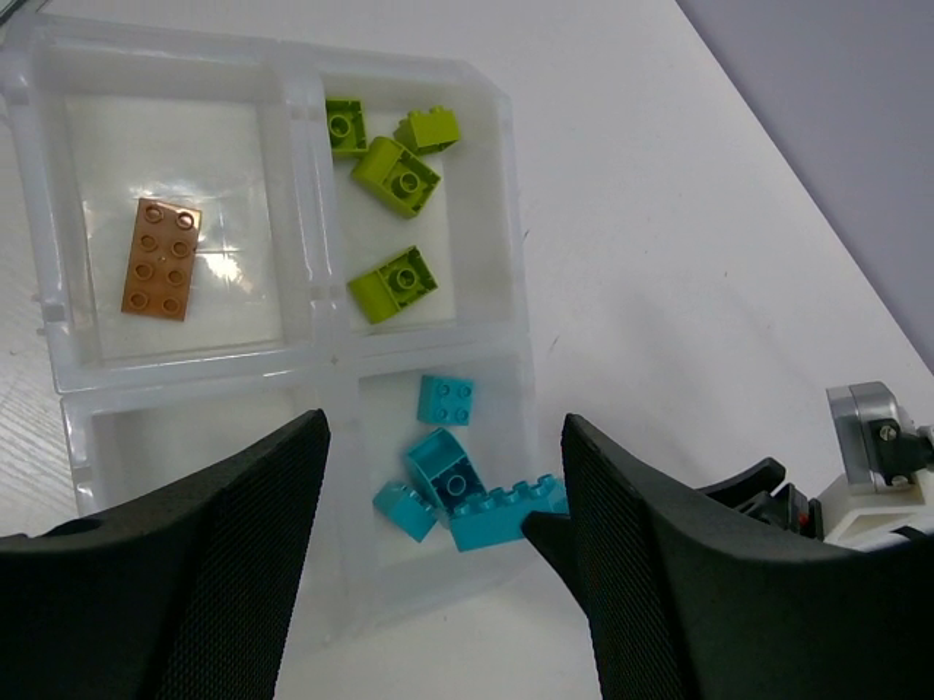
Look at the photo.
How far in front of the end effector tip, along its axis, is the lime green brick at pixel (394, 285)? approx. 19.1 cm
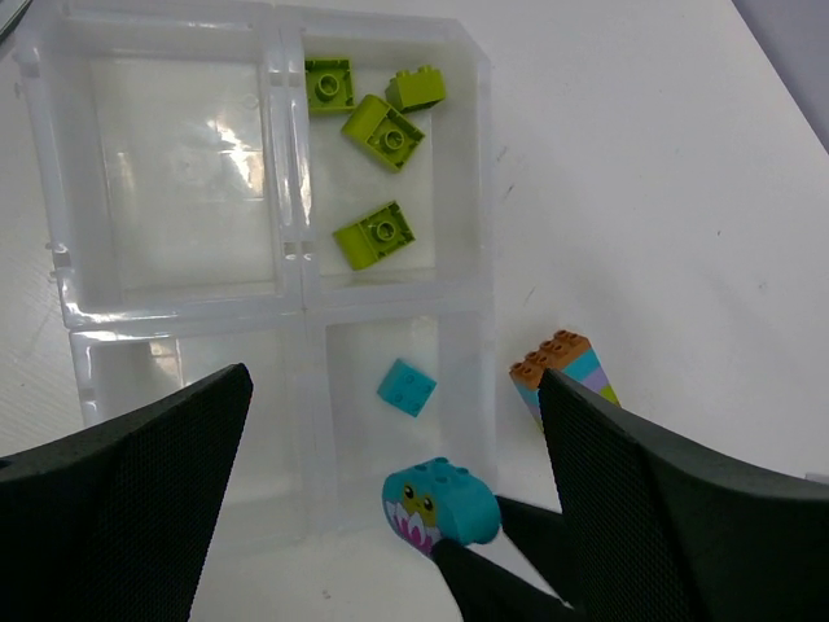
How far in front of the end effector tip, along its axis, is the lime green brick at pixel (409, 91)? approx. 24.7 cm
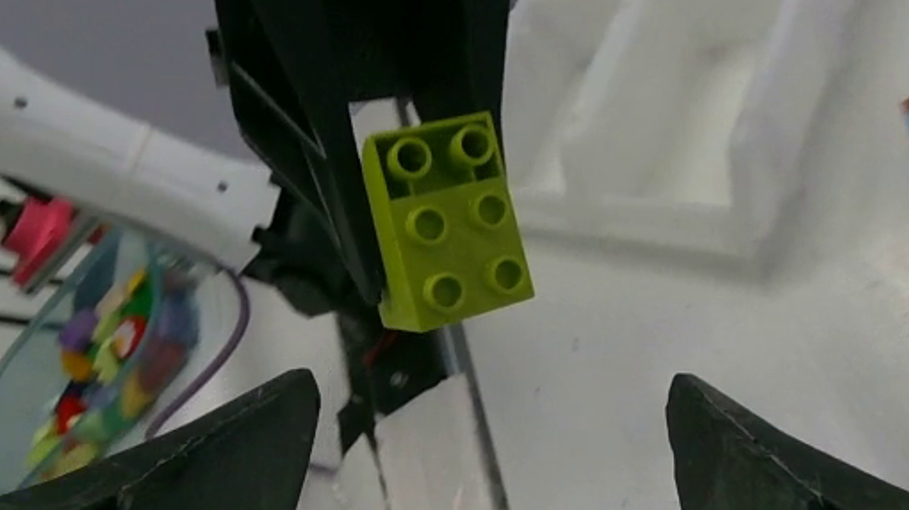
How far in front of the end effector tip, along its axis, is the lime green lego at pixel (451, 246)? approx. 3.3 cm
